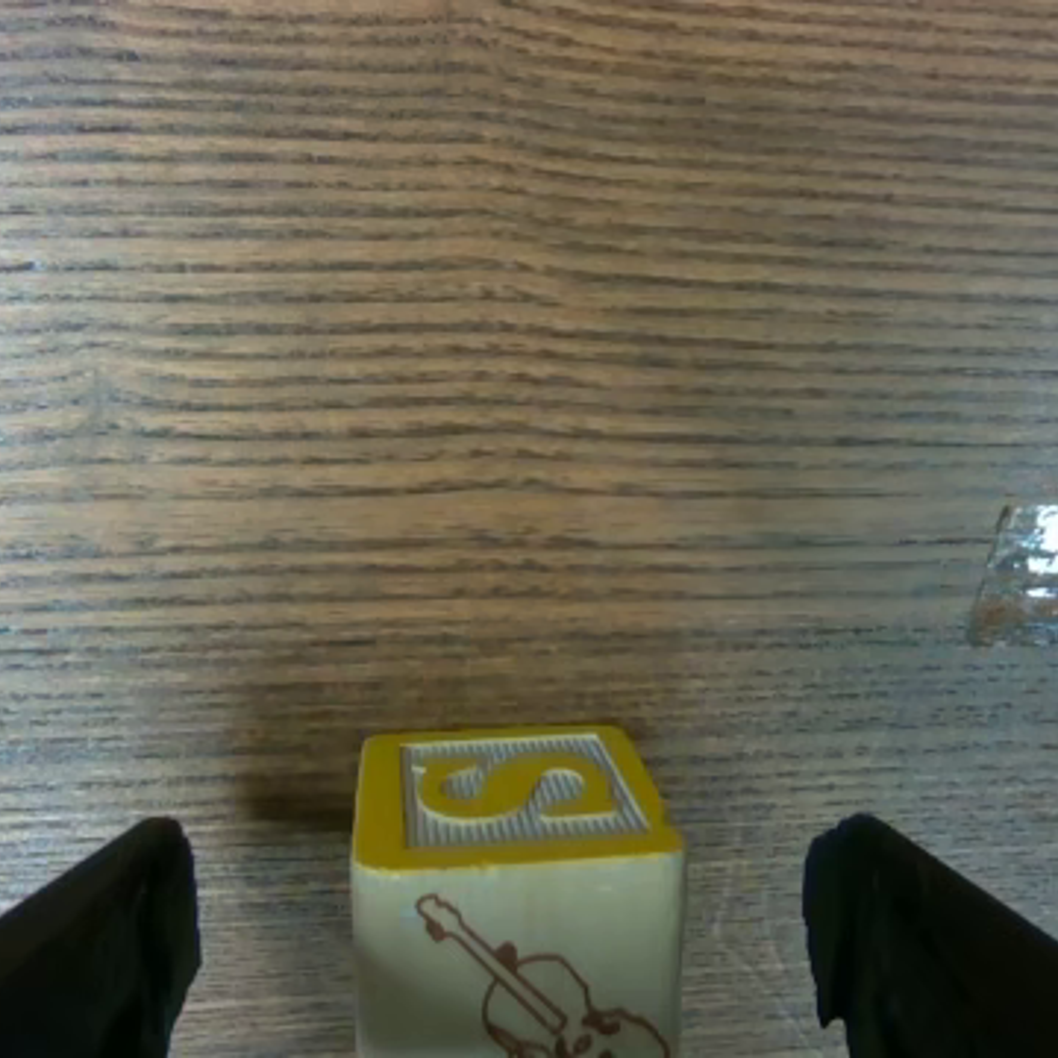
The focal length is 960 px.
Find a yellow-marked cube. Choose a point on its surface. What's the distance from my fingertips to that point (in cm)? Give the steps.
Where the fingertips would meet: at (508, 868), depth ≈ 9.5 cm
Yellow-marked cube: at (521, 856), depth ≈ 8.5 cm
Ahead = object depth − fingertip depth = 8.5 − 9.5 = -1.0 cm
Right of the fingertips ≈ 0.1 cm
Down from the fingertips ≈ -0.5 cm
Straight-line distance = √(ahead² + right² + down²) = √((-1.0)² + 0.1² + (-0.5)²) = 1.1 cm
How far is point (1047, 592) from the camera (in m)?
0.12
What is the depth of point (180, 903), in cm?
9.3
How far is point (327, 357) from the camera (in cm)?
10.1
